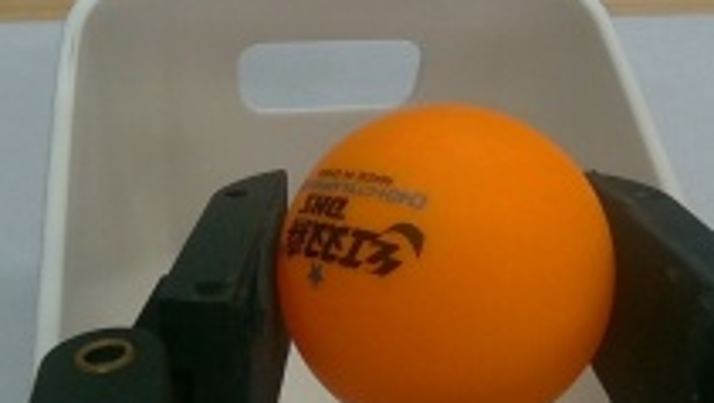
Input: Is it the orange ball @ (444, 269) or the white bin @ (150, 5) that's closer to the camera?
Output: the orange ball
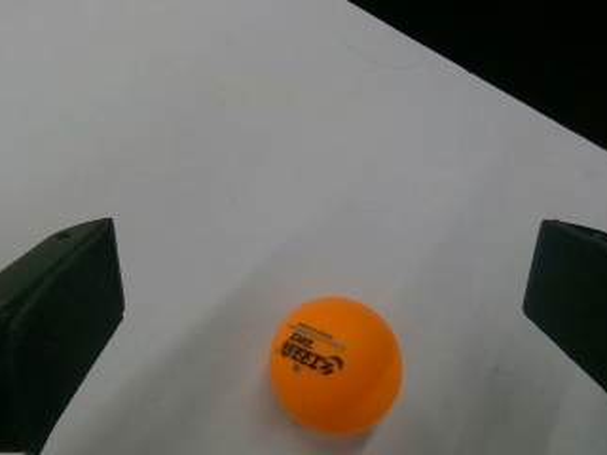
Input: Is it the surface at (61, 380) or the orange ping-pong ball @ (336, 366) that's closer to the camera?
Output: the surface at (61, 380)
